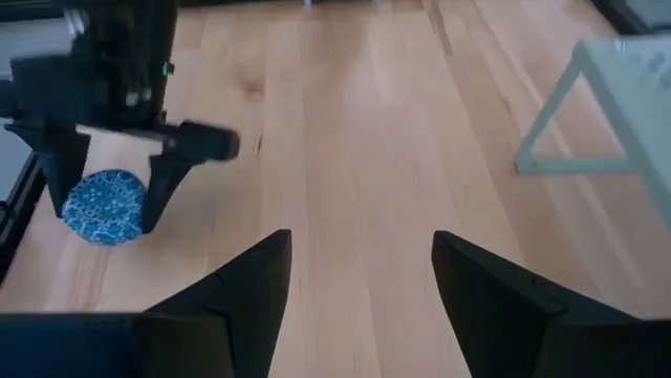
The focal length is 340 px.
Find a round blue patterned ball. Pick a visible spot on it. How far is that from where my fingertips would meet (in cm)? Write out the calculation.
Where the fingertips would meet: pixel (367, 245), depth ~ 10.9 cm
Round blue patterned ball: pixel (106, 198), depth ~ 29.0 cm
Forward = object depth - fingertip depth = 29.0 - 10.9 = 18.1 cm
Right of the fingertips ~ -20.6 cm
Down from the fingertips ~ -0.8 cm
Distance = sqrt(forward**2 + right**2 + down**2) = sqrt(18.1**2 + (-20.6)**2 + (-0.8)**2) = 27.4 cm
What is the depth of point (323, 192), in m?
0.342
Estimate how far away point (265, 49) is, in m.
0.466
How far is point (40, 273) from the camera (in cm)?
30.9
